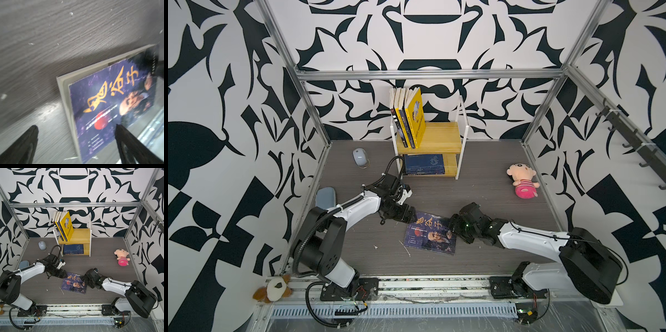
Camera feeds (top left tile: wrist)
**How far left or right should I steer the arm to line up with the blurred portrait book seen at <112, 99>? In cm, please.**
right: 6

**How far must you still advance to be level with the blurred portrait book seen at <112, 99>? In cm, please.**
5

